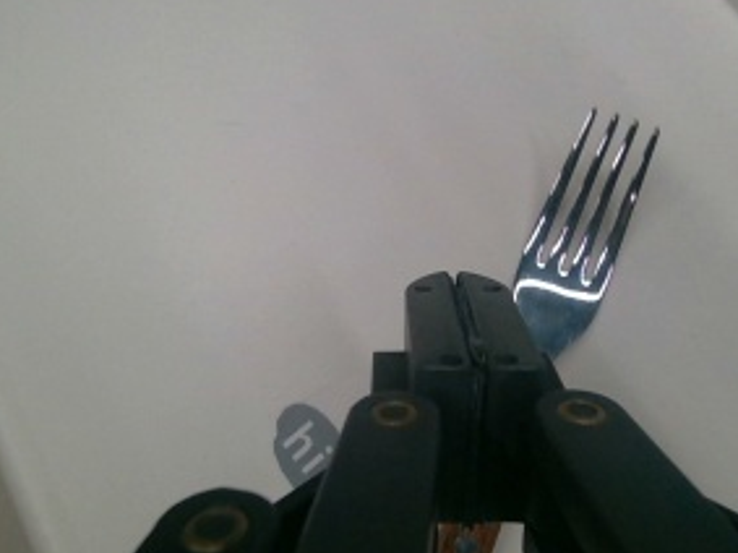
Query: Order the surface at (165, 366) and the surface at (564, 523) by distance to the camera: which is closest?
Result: surface at (564, 523)
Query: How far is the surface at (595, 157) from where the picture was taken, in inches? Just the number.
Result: 6.3
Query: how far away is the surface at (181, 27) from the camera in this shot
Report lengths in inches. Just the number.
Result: 7.6
